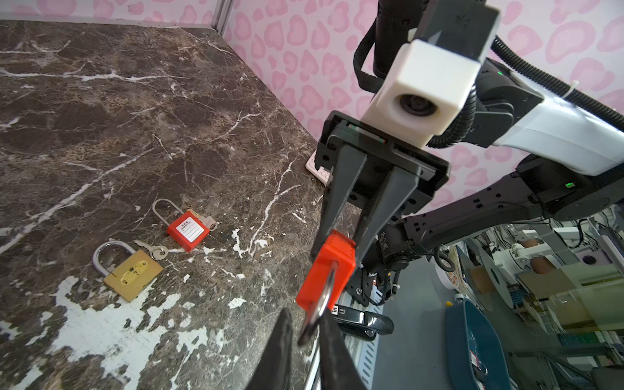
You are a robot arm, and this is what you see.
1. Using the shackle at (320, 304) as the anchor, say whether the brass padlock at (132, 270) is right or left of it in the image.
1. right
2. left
2
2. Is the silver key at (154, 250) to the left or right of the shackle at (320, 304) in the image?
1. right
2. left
2
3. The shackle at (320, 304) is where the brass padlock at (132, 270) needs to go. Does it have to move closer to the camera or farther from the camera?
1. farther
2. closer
2
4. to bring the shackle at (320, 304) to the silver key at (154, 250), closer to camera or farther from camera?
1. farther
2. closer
1
